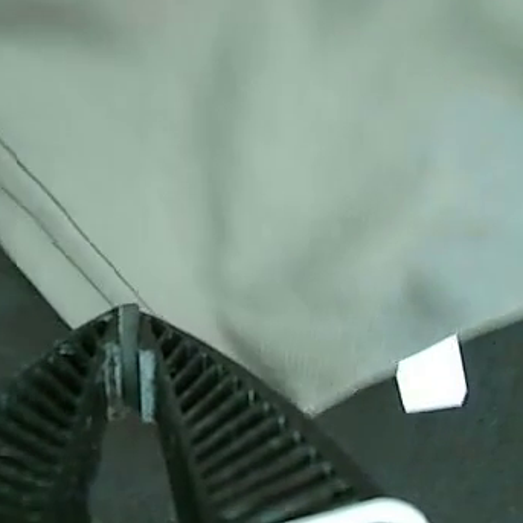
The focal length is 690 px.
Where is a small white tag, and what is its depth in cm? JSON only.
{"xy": [429, 377], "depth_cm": 19.7}
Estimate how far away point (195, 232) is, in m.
0.179
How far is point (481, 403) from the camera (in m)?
0.202
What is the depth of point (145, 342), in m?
0.124
